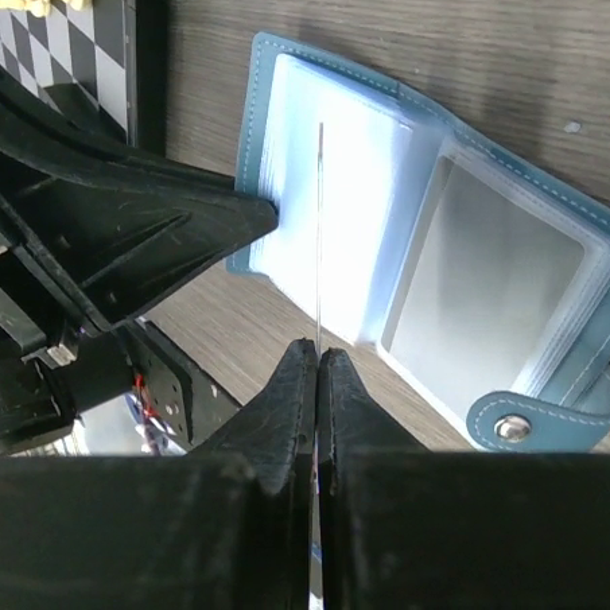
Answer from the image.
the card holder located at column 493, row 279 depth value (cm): 17.9
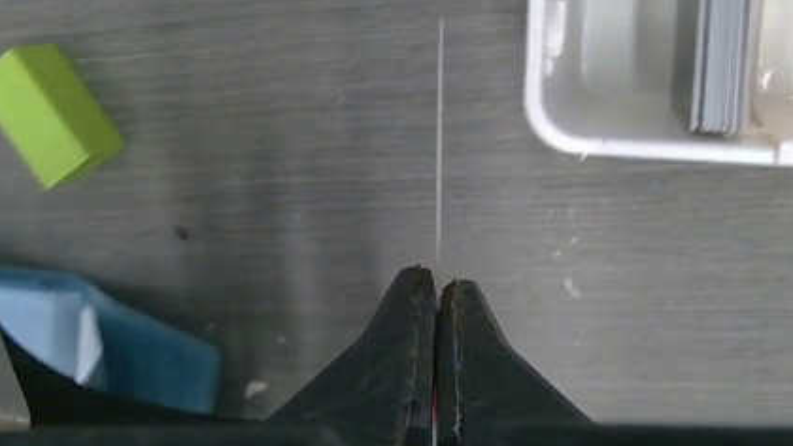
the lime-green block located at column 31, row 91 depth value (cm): 30.7
